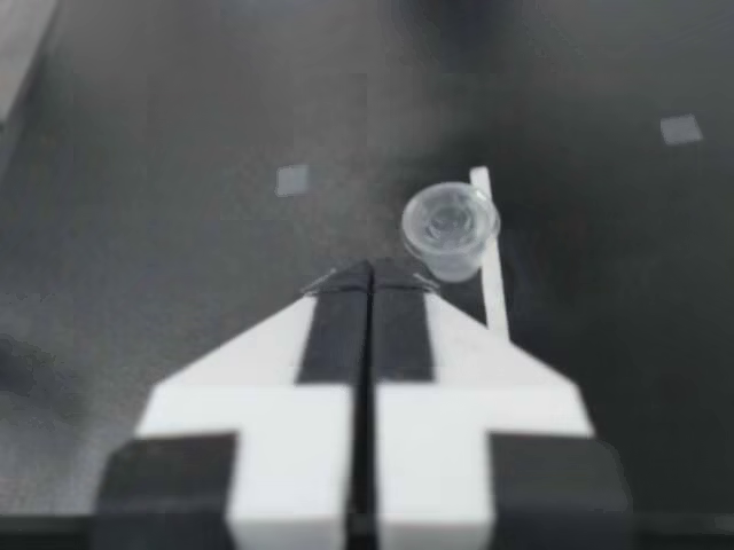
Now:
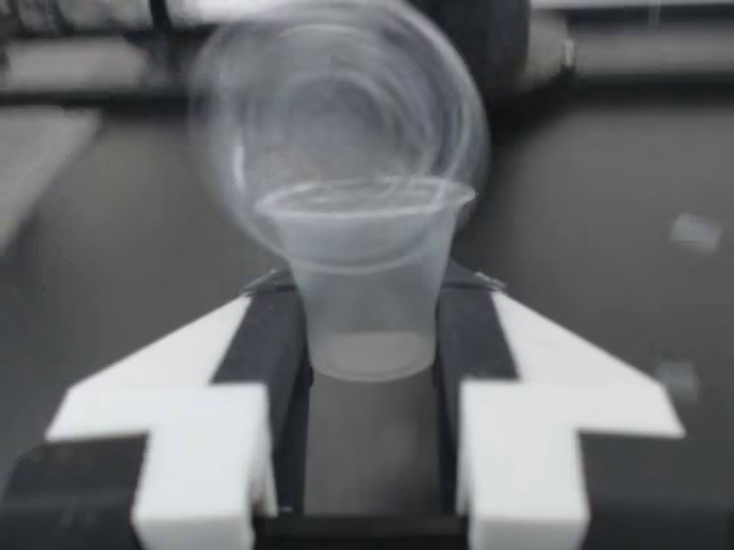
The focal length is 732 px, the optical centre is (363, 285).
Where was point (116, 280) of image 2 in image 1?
[134, 115]
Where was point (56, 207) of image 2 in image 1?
[55, 50]
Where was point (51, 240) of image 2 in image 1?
[60, 85]
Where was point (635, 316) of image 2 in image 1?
[638, 74]
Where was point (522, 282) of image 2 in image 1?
[525, 56]
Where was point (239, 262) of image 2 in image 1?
[247, 79]
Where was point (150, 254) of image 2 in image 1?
[160, 84]
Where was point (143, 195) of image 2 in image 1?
[137, 23]
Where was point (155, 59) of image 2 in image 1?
out of view
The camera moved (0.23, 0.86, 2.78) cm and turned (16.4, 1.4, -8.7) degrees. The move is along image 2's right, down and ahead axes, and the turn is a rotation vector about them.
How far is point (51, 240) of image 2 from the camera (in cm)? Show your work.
In image 1: (60, 85)
Lens distortion: small
Corrected for the turn = (60, 85) rotated by (-16.4, -1.4, 8.7) degrees = (70, 255)
Disparity in x = 70 − 51 = 19 px
Pixels from centre = 70 − 363 = -293 px
Depth = (focal length × move right − pixels from centre × move ahead) / disparity = (732 × 0.23 − (-293) × 2.78) / 19 = (168.36 − (-814.54)) / 19 = 982.9 / 19 = 51.7 cm
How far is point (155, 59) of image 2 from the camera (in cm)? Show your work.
In image 1: out of view, so can't triangulate
Depth by eye ≈ 79.8 cm
